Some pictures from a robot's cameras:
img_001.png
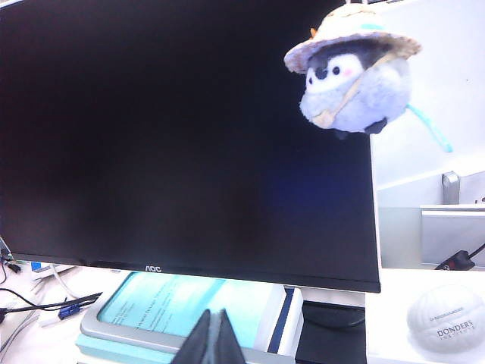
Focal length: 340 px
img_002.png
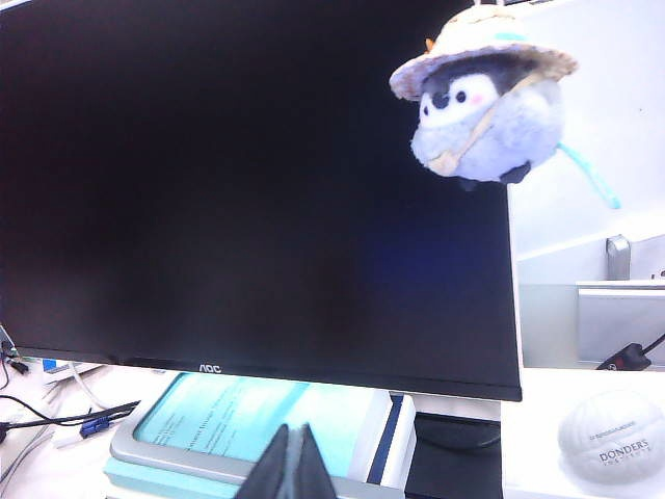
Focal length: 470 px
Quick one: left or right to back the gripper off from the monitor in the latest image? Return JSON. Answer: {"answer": "right"}
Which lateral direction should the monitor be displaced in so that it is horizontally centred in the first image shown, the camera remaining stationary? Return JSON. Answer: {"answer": "right"}
